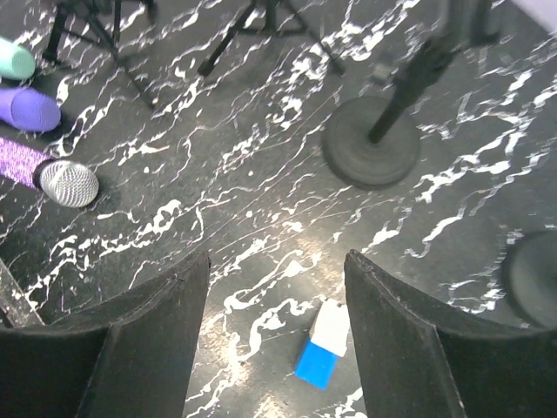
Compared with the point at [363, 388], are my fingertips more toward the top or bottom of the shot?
The fingertips are closer to the top edge than the point at [363, 388].
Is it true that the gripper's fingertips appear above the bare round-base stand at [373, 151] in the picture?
No.
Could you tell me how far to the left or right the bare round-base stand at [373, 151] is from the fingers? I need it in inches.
That's 4.3 inches right.
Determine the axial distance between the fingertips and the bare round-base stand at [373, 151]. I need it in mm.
About 224 millimeters, forward only.
